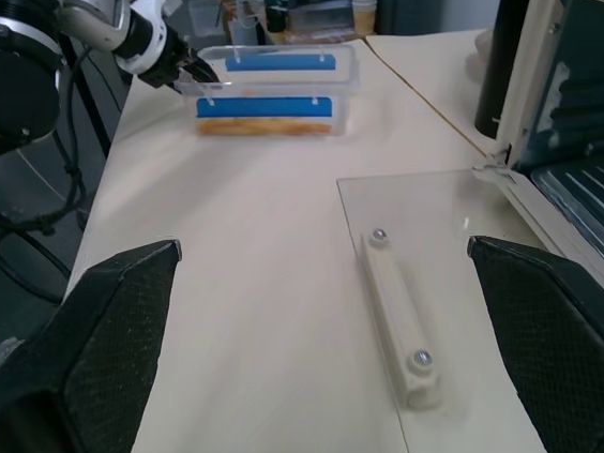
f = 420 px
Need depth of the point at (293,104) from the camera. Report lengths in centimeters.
45.2 centimeters.
